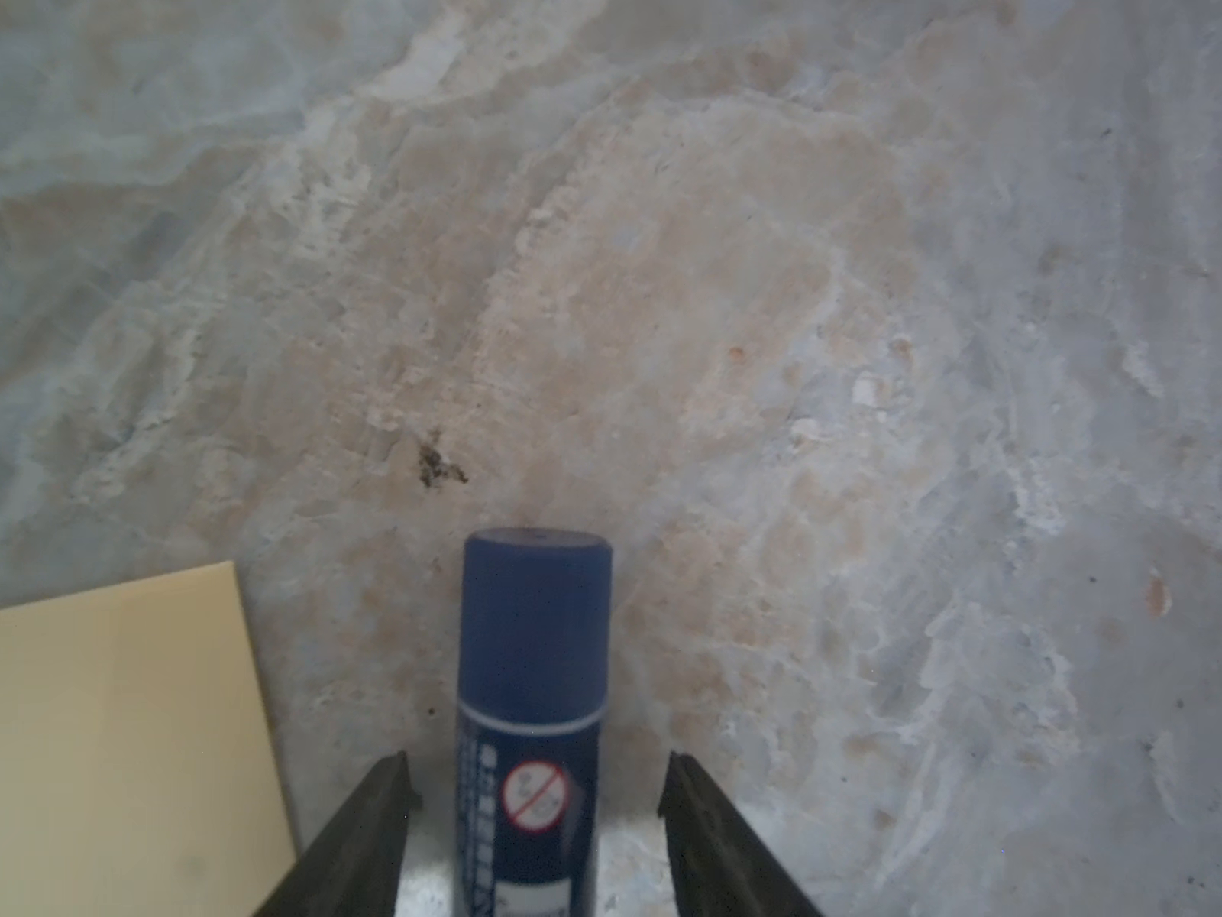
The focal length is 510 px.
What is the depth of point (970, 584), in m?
0.117
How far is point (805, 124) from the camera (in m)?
0.106
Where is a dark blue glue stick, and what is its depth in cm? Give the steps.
Location: (539, 848)
Opposite edges: (458, 720), (600, 727)
Apparent size = √((600 − 458)² + (727 − 720)²) = 142 px
True size ≈ 2.2 cm
Depth = focal length × true size ÷ apparent size = 510 × 2.2 ÷ 142 = 7.9 cm
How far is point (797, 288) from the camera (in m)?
0.107
